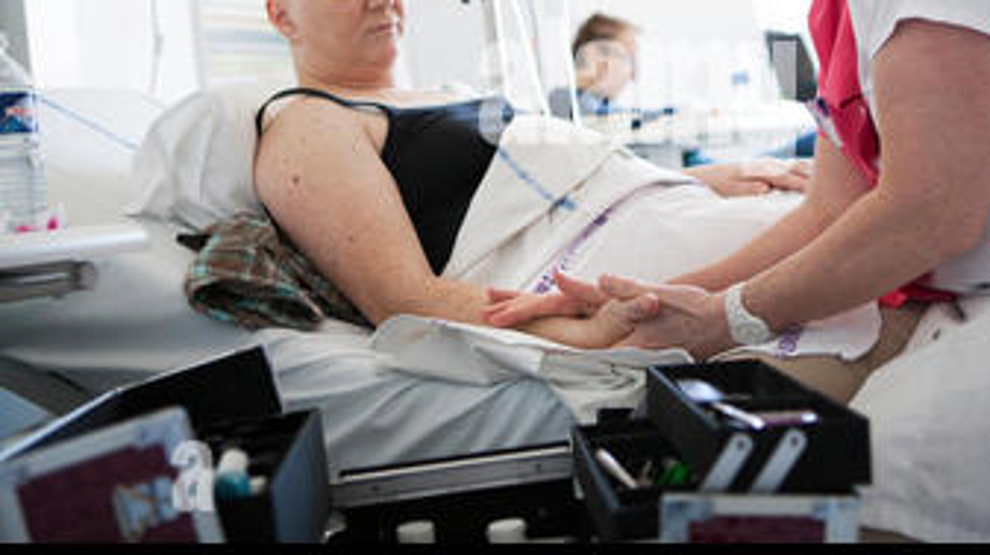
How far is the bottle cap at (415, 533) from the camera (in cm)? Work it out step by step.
Opposite edges: (395, 533), (435, 531)
Actual span ≈ 3.4 cm
Span in pixels = √((435 - 395)² + (533 - 531)²) = 40 px
Focal length ≈ 1020 px
Distance from the camera = focal length × actual span / span in pixels = 1020 × 3.4 / 40 = 86.7 cm
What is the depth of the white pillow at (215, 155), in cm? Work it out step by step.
Opposite edges: (128, 211), (284, 82)
Actual span ≈ 28.6 cm
Span in pixels = √((284 - 128)² + (211 - 82)²) = 202 px
Distance from the camera = focal length × actual span / span in pixels = 1020 × 28.6 / 202 = 144.4 cm
